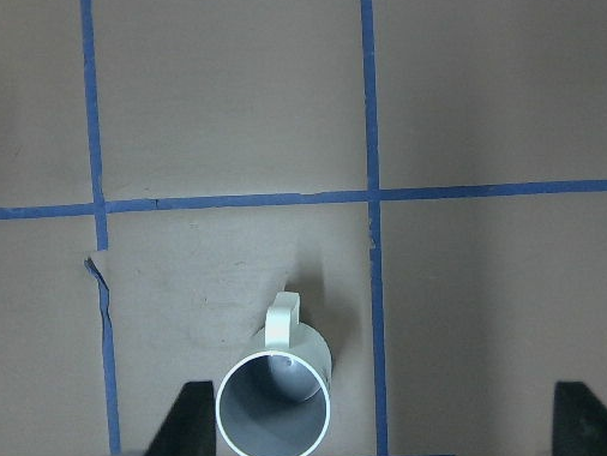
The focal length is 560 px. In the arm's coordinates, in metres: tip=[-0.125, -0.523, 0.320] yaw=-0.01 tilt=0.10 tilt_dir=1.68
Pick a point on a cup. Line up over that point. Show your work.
Cup: at (274, 397)
Spot straight below the gripper: (359, 255)
Offset right in the image ≈ -0.076 m
Offset up in the image ≈ -0.122 m
Image right, in the arm's axes = (cos(yaw), sin(yaw)) = (cos(-0.01), sin(-0.01)) = (1.000, -0.010)
Image up, in the arm's axes = (-sin(yaw), cos(yaw)) = (0.010, 1.000)
Move = offset right · image right + offset up · image up = -0.076 · (1.000, -0.010) + (-0.122) · (0.010, 1.000) = (-0.077, -0.121) m
Goal = tip + move = (-0.125, -0.523) + (-0.077, -0.121) = (-0.202, -0.644) m
Length of the move = √((-0.077)² + (-0.121)²) = 0.143 m
Lined up already (within 0.02 m)? 0.143 ≥ 0.02, so no
